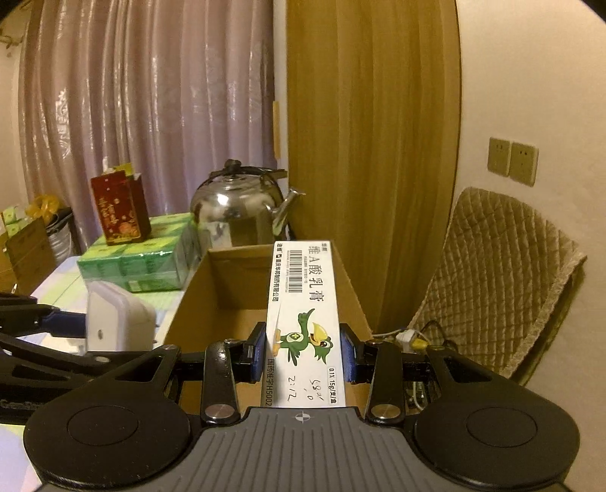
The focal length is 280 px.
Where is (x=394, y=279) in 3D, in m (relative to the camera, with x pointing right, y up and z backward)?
(0.304, -0.057, -0.890)

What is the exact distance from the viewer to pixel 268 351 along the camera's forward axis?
4.73 inches

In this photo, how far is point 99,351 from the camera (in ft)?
0.43

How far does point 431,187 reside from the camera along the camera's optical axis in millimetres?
750

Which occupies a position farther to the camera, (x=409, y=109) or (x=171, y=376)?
(x=409, y=109)

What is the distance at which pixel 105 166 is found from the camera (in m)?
1.19

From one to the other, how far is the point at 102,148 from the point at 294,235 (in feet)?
4.53

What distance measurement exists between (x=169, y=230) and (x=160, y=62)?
118.4cm

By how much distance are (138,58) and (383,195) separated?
1480 mm

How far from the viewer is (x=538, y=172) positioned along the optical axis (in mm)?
424

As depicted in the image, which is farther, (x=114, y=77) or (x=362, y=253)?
(x=114, y=77)

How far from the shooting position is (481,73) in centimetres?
51.2

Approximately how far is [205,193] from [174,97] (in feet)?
3.55

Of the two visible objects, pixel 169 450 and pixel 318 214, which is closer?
pixel 169 450

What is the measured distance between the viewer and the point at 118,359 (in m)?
0.12

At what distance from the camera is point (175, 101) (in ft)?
4.07

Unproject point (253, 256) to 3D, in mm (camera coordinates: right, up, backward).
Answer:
(-78, 9, -457)

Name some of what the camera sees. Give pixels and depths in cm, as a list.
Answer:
- green bird [303, 321]: 13.1 cm
- night light [117, 318]: 13.3 cm
- padded chair [499, 280]: 51.5 cm
